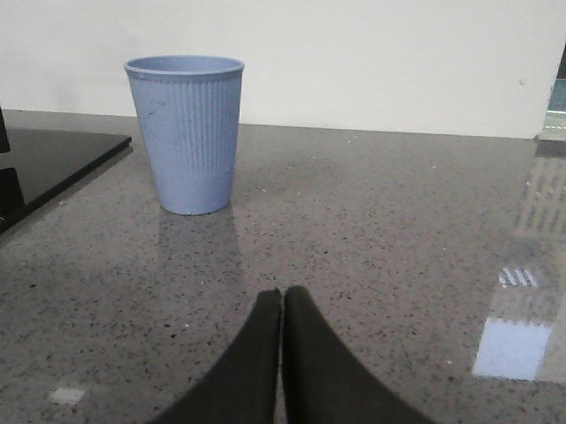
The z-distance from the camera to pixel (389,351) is 21 cm.
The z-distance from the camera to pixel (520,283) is 26 cm.
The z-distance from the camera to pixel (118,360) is 20 cm.
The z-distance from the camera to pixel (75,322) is 22 cm.
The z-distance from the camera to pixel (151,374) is 19 cm.
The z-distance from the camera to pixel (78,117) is 56 cm.
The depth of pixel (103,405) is 18 cm.
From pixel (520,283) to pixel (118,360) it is 23 cm.
